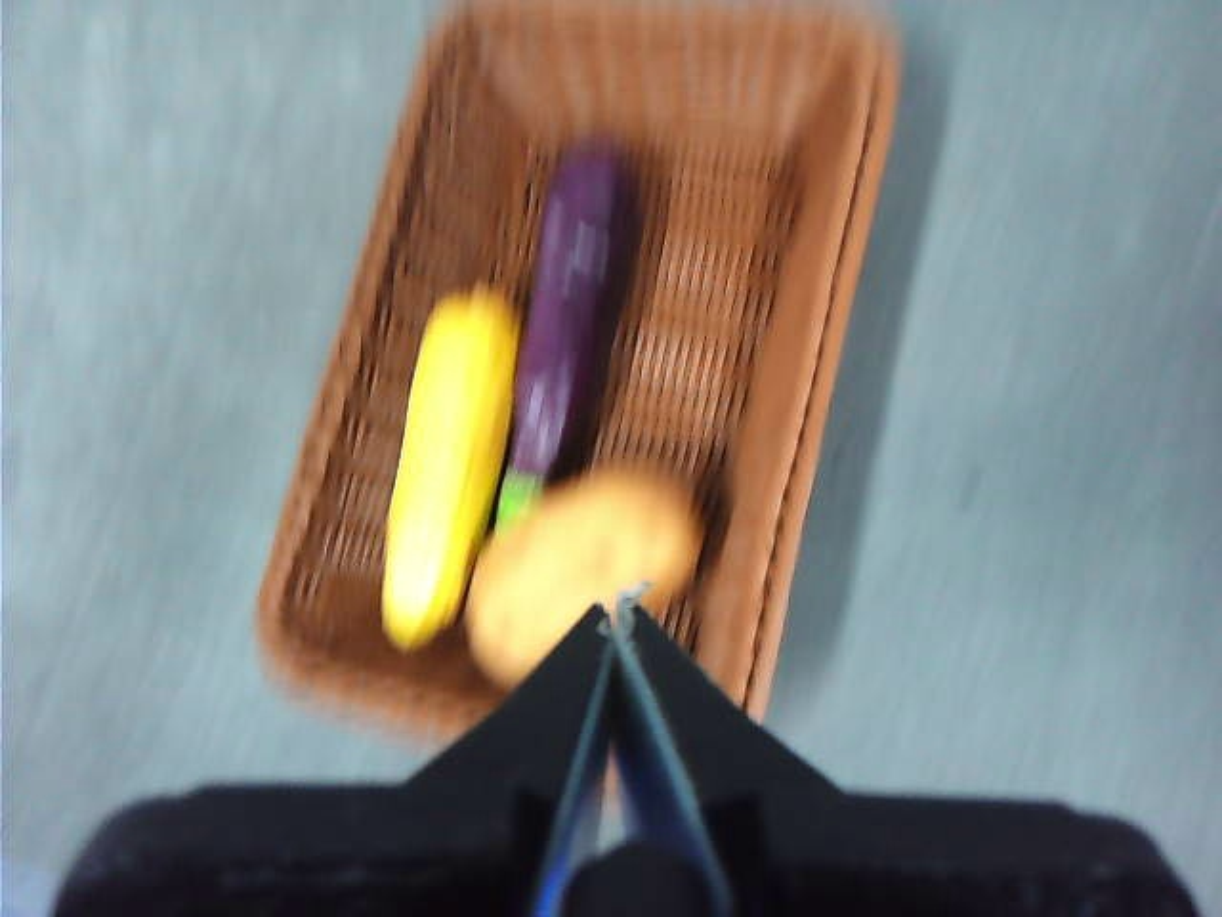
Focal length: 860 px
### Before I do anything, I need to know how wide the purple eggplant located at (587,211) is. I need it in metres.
I'd put it at 0.036 m.

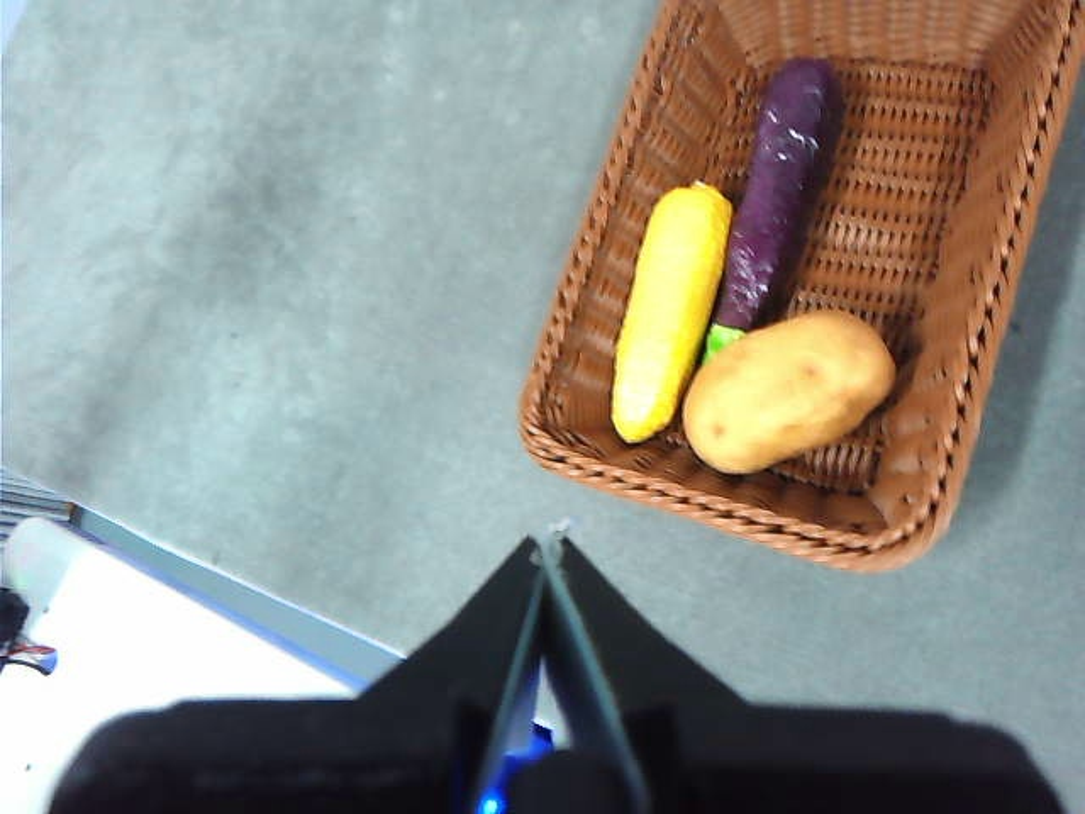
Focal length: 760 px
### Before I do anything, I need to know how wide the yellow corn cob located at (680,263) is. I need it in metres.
I'd put it at 0.038 m.

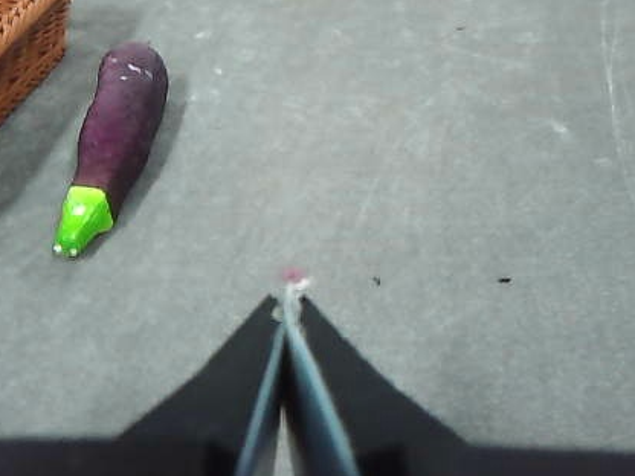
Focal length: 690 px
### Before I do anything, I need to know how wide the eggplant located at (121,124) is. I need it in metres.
I'd put it at 0.035 m.

